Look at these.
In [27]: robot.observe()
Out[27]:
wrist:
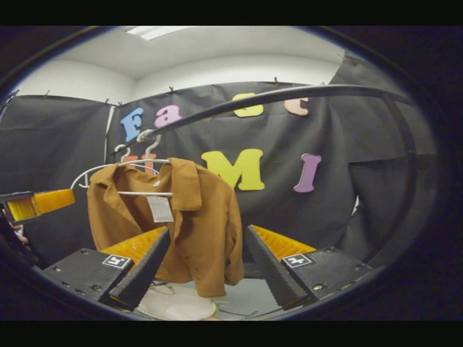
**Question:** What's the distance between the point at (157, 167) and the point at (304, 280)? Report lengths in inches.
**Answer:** ~41.0 in

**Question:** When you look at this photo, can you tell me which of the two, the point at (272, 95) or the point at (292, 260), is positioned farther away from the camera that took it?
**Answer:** the point at (272, 95)

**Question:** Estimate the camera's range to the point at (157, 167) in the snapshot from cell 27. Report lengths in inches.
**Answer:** ~37.4 in

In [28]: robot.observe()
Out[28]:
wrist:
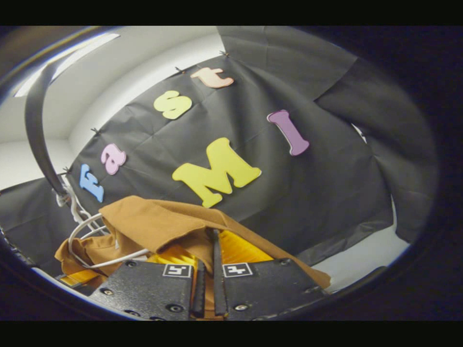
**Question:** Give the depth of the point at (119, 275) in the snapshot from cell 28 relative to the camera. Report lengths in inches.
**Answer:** ~1.9 in

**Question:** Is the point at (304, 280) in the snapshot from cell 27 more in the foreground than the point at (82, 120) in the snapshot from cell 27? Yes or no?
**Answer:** yes

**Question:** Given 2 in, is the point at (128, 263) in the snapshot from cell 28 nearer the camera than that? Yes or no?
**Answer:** no

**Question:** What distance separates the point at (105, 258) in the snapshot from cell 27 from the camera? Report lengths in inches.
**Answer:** ~2.3 in

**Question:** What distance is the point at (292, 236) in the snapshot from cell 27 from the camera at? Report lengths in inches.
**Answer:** ~38.8 in

